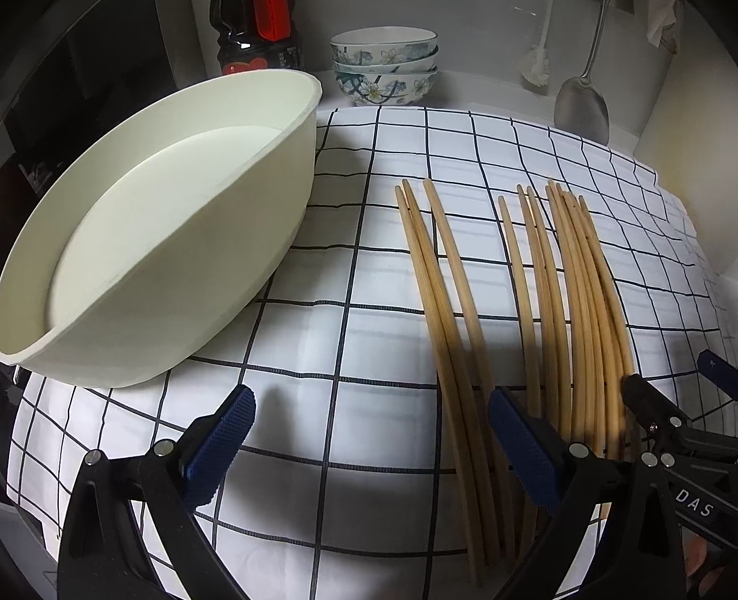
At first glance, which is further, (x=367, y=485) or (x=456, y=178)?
(x=456, y=178)

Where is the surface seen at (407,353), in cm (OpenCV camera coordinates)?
(1.8, 2.6, 13.7)

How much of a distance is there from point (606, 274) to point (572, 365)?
0.087 m

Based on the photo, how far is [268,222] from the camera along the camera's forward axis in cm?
11.6

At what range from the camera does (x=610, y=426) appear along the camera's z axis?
10.6 centimetres

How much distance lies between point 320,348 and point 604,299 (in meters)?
0.183

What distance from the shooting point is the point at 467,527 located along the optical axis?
91mm

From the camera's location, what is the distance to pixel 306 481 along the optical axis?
0.340 feet

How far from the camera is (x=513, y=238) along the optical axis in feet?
0.575

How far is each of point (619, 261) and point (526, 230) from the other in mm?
93

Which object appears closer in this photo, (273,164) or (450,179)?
(273,164)

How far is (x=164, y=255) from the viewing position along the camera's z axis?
2.84 inches

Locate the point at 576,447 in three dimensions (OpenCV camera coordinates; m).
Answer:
(0.061, 0.043, 0.061)

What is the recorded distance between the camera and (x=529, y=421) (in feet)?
0.258

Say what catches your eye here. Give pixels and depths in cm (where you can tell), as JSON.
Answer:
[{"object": "dark grid", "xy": [353, 283], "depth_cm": 15.8}, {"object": "cream oval basin", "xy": [149, 255], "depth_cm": 6.7}, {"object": "brush", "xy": [538, 70]}]

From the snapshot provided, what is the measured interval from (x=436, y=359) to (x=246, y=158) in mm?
197

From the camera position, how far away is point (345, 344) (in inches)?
5.48

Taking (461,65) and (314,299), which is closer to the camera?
(314,299)
